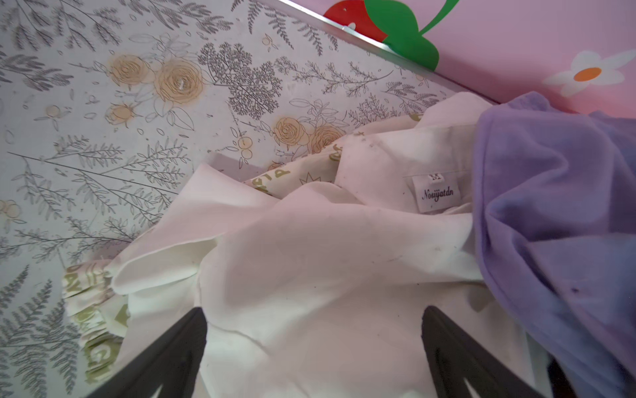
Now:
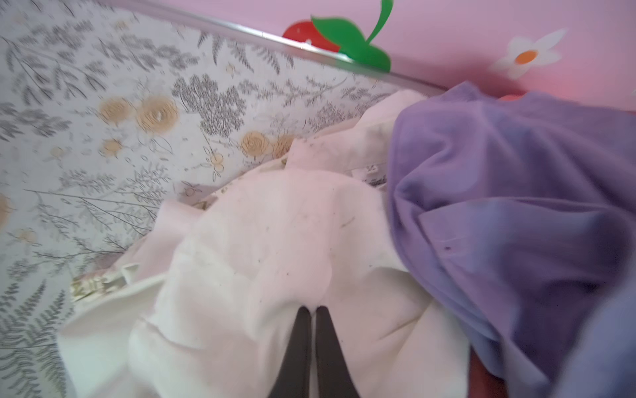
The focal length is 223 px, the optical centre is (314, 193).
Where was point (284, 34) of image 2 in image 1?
[327, 12]
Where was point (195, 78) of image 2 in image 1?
[226, 45]
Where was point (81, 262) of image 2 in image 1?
[76, 248]
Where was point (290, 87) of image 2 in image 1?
[332, 72]
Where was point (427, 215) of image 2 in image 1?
[541, 246]
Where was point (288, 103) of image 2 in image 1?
[328, 89]
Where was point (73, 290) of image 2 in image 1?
[66, 282]
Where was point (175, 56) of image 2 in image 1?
[204, 16]
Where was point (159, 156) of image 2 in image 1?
[178, 131]
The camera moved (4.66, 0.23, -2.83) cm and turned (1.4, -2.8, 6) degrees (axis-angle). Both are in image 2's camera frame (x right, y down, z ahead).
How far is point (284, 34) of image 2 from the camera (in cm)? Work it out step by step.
In image 1: (327, 12)
Lens distortion: small, but non-square pixels can throw off triangulation
Depth by eye ≈ 28.6 cm
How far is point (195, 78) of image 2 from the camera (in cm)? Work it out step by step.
In image 1: (226, 45)
Lens distortion: small, but non-square pixels can throw off triangulation
Depth by eye ≈ 25.3 cm
